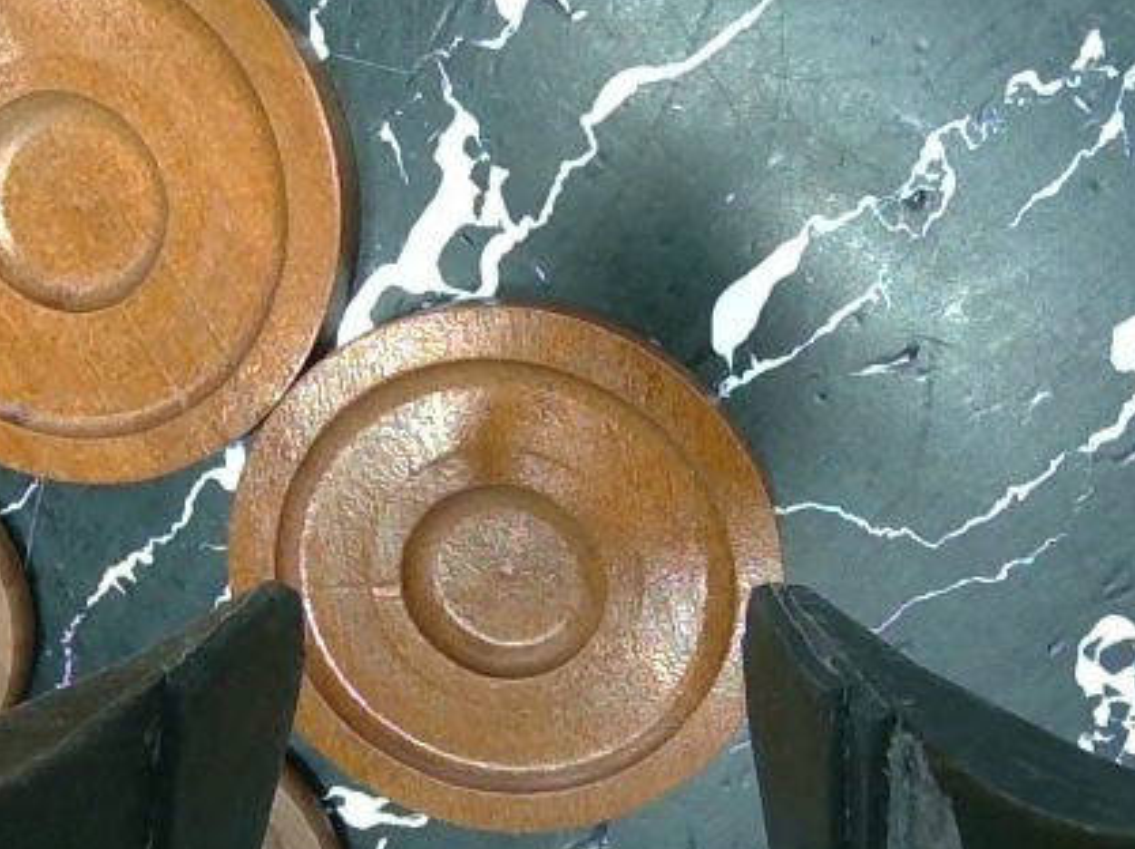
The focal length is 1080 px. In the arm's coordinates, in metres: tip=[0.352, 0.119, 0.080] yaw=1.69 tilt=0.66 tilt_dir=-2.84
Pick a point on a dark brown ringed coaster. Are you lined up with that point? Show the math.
Dark brown ringed coaster: at (502, 561)
Going straight down, the gripper lands at: (569, 501)
Offset right in the image ≈ -0.014 m
Offset up in the image ≈ -0.013 m
Image right, in the arm's axes = (cos(yaw), sin(yaw)) = (cos(1.69), sin(1.69)) = (-0.119, 0.993)
Image up, in the arm's axes = (-sin(yaw), cos(yaw)) = (-0.993, -0.119)
Move = offset right * image right + offset up * image up = -0.014 * (-0.119, 0.993) + (-0.013) * (-0.993, -0.119) = (0.015, -0.012) m
New position = tip + move = (0.352, 0.119) + (0.015, -0.012) = (0.367, 0.107) m
Length of the move = sqrt(0.015^2 + (-0.012)^2) = 0.019 m
Lined up (within 0.02 m)? 0.019 < 0.02, so yes
